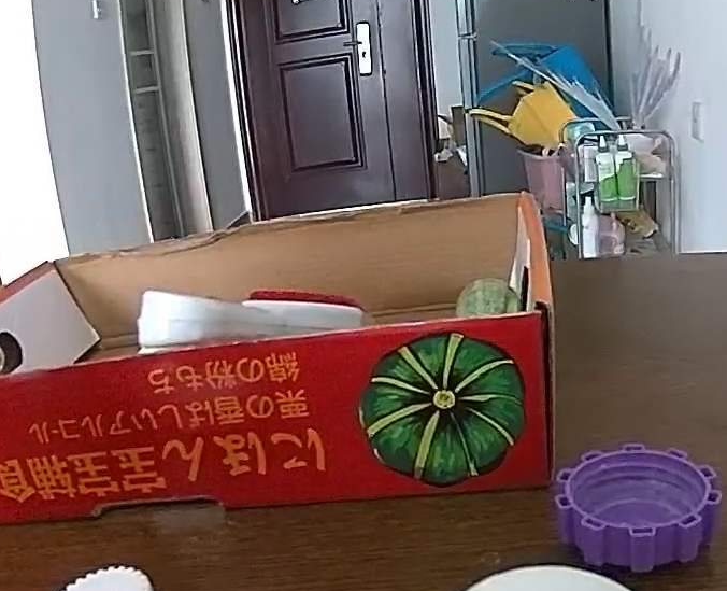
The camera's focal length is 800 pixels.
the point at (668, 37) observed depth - 6.3 ft
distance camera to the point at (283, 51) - 15.3 ft
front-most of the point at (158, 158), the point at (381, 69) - the point at (158, 158)
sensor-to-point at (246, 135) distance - 15.8 ft
